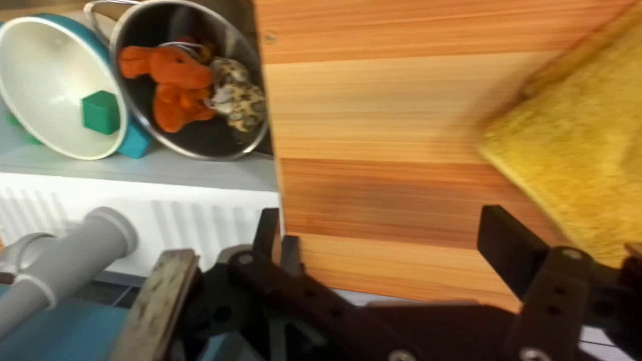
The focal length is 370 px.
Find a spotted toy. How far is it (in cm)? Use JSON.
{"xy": [241, 101], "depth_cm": 30.1}
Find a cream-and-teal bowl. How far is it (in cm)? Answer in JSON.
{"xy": [45, 64], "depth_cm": 34.4}
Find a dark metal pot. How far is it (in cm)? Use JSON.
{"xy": [205, 146], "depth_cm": 30.7}
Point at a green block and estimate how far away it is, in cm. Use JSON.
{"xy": [101, 113], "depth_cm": 34.1}
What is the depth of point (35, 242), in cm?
28.2
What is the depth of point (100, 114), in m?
0.342
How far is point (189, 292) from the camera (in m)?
0.099
